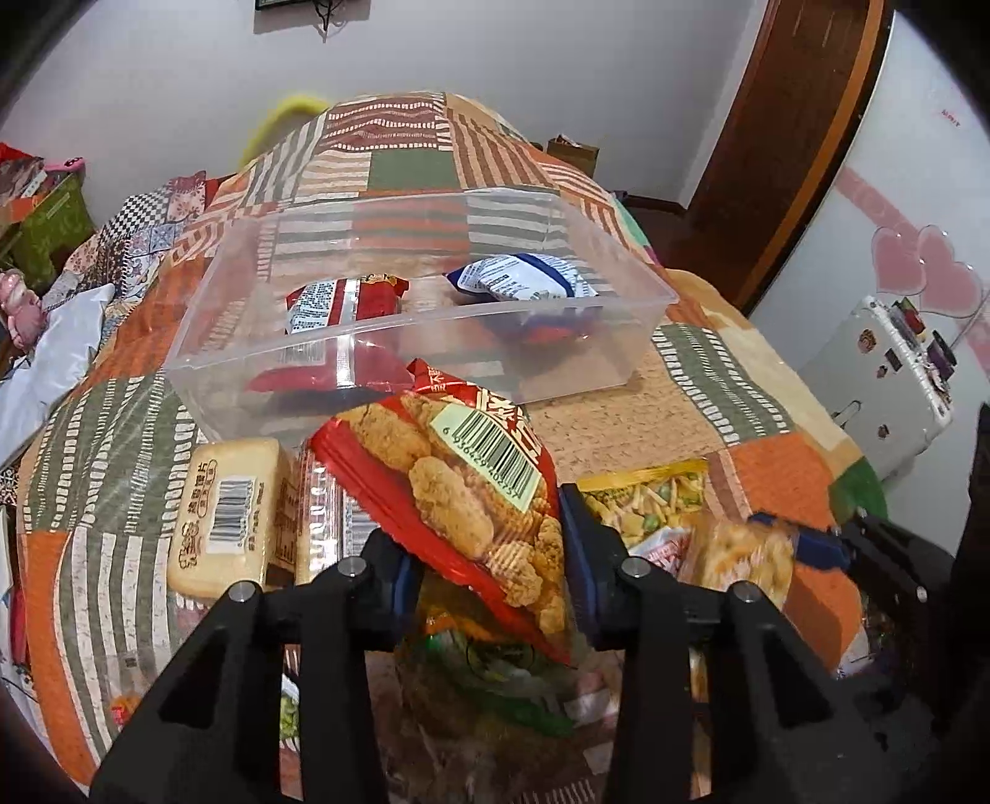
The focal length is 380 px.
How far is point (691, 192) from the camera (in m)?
1.886
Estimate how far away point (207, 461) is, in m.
0.135
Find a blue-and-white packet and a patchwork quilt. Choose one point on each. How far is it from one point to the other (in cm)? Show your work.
Blue-and-white packet: at (526, 279), depth ≈ 23.6 cm
Patchwork quilt: at (712, 396), depth ≈ 24.4 cm
Offset in the image plane ≈ 15.6 cm
Depth offset = 24.4 − 23.6 = 0.8 cm
Total distance = √(offset in the image plane² + depth offset²) = √(15.6² + 0.8²) = 15.6 cm
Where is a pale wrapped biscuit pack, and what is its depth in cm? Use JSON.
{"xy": [223, 514], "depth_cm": 12.0}
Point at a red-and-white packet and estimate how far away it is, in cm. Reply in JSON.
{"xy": [344, 303], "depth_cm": 22.0}
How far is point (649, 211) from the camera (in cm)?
198.4
